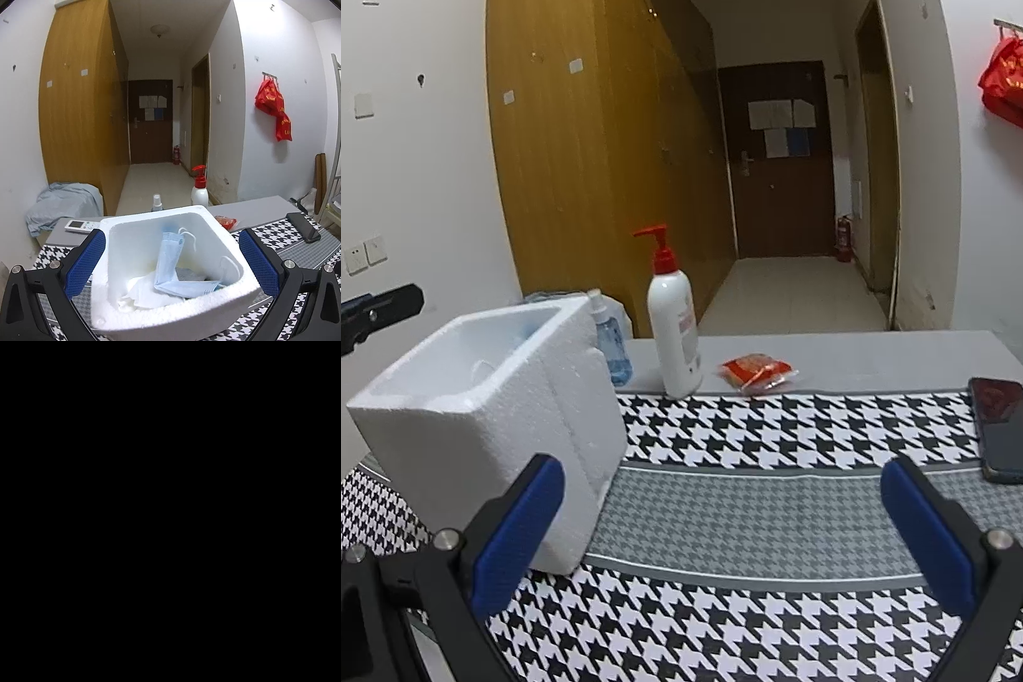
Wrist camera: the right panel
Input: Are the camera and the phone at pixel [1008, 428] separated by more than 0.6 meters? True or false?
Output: False.
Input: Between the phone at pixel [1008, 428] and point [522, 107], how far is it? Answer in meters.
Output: Point [522, 107] and the phone at pixel [1008, 428] sit about 1.82 meters from each other.
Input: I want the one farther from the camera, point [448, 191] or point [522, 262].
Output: Of point [448, 191] and point [522, 262], the one sitting further away is point [522, 262].
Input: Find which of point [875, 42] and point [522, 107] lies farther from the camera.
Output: Between point [875, 42] and point [522, 107], the one lying at greater depth is point [875, 42].
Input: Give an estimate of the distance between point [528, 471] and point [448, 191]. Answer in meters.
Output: In the real scene, point [528, 471] and point [448, 191] are separated by 1.58 meters, point to point.
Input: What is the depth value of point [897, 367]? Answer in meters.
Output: The distance from the camera to point [897, 367] is 0.43 meters.
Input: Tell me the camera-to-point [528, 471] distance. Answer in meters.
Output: From the viewpoint of this photo, point [528, 471] is 0.10 meters away.
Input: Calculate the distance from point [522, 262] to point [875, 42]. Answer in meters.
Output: A straight line from point [522, 262] to point [875, 42] would be 2.56 meters long.
